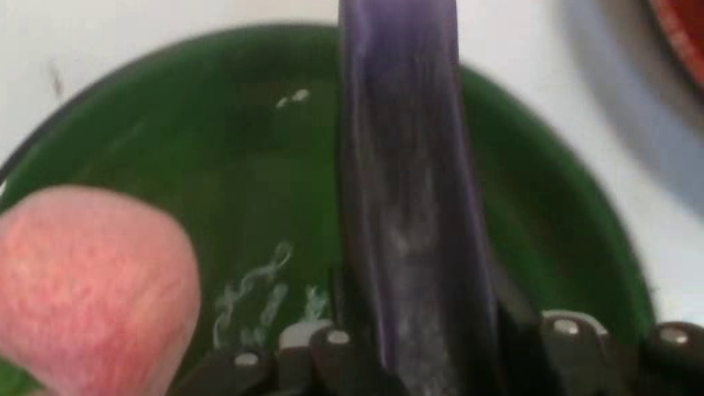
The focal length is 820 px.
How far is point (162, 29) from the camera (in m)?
0.33
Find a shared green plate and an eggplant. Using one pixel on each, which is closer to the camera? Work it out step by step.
Shared green plate: pixel (215, 128), depth: about 30.5 cm
Eggplant: pixel (418, 261), depth: about 16.7 cm
Comparison: 16.7 < 30.5
Closer: eggplant
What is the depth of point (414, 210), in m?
0.17
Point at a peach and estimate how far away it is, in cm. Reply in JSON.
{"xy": [75, 286], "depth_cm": 22.4}
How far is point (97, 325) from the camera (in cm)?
22.2
